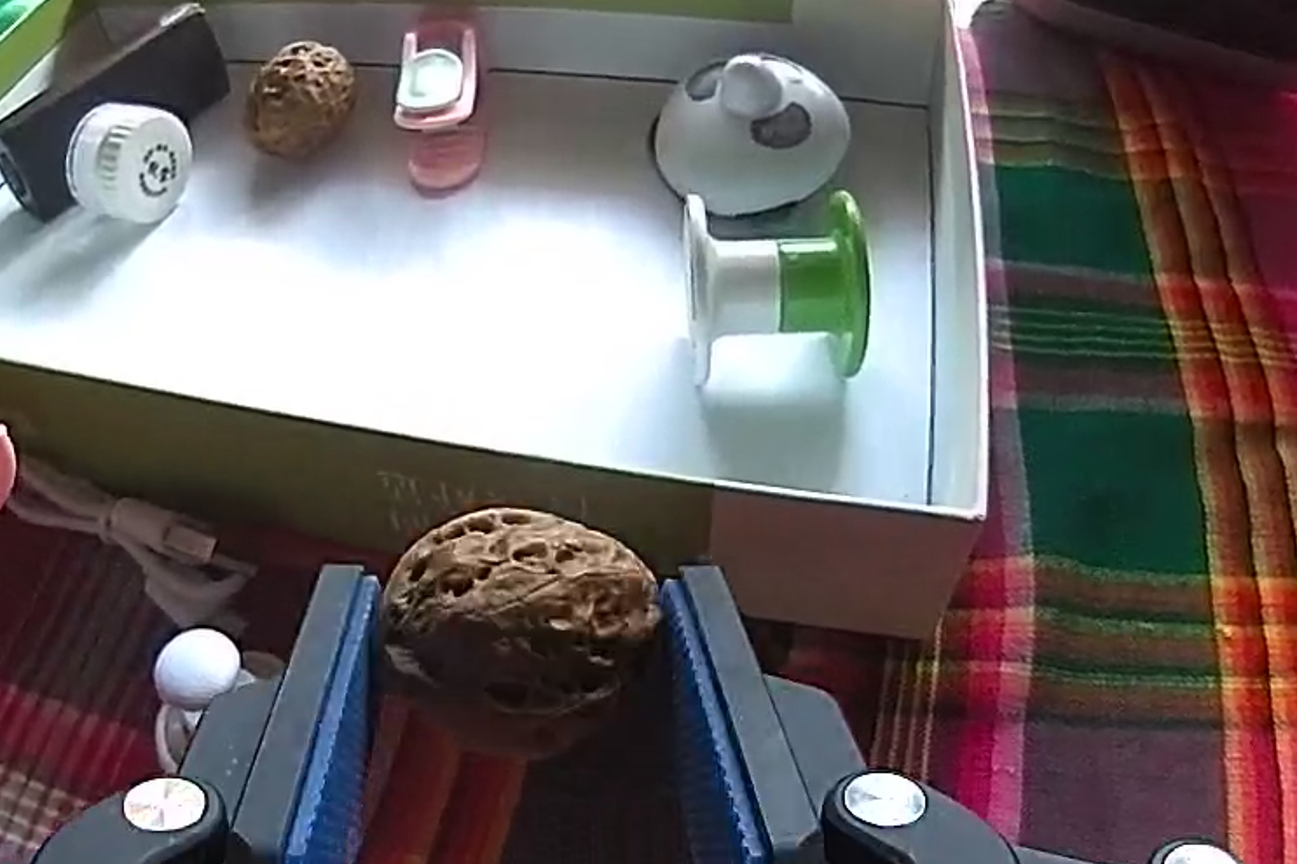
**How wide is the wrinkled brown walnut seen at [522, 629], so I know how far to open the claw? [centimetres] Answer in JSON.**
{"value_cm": 2.7}

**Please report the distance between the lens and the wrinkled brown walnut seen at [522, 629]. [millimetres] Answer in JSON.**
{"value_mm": 104}

